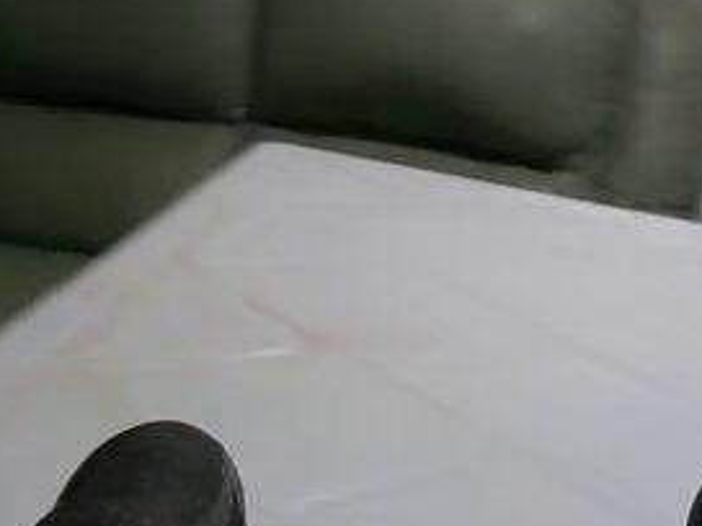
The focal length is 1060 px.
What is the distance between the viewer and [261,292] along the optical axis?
20.59 inches

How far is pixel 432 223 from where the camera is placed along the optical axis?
2.556ft

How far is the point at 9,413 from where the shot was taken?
0.363m

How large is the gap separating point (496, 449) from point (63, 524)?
1.059ft

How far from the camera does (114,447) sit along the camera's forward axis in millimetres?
93

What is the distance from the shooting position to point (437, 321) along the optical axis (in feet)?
1.692

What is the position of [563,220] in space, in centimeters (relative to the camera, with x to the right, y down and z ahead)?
(16.6, -3.2, 82.2)

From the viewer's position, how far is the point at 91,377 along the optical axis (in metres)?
0.400

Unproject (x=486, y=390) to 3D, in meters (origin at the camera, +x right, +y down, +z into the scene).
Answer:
(0.058, 0.054, 0.439)

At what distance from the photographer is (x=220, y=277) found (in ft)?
1.761

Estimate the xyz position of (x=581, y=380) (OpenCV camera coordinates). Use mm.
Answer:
(104, 52, 464)

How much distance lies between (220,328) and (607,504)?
0.193 m

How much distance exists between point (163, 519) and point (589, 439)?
0.350m

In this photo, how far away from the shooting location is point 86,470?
0.088 m

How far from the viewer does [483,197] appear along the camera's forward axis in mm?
834
